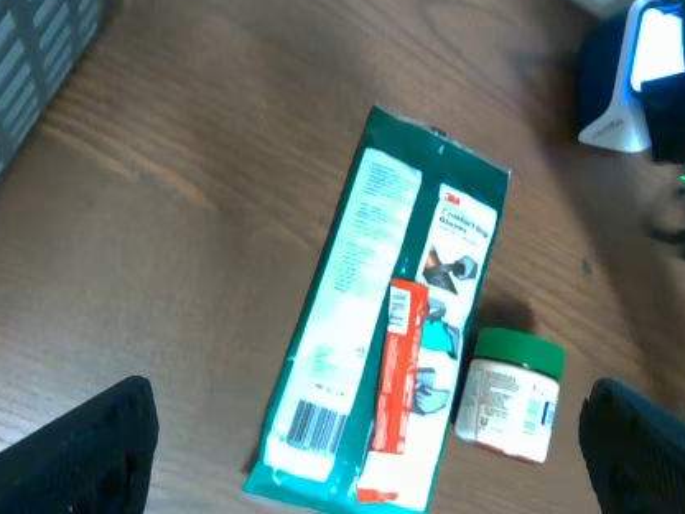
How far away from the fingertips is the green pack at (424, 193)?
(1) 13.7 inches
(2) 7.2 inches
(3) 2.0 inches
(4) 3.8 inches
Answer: (1) 13.7 inches
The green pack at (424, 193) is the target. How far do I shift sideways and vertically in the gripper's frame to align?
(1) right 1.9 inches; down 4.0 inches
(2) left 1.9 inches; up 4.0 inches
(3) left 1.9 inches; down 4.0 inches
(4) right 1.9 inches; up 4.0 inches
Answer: (1) right 1.9 inches; down 4.0 inches
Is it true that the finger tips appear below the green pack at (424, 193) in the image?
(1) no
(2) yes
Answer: (2) yes
